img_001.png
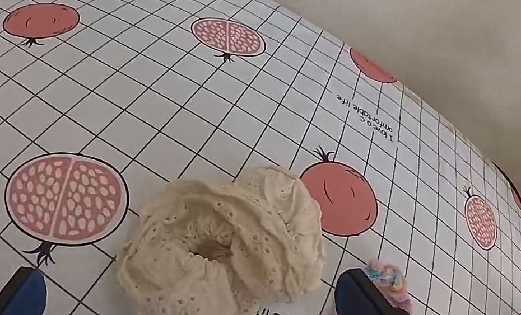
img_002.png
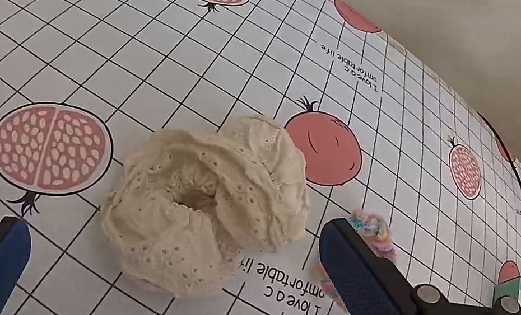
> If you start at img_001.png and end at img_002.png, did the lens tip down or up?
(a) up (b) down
b
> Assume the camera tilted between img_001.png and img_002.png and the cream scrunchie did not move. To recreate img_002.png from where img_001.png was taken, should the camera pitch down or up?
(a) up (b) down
b
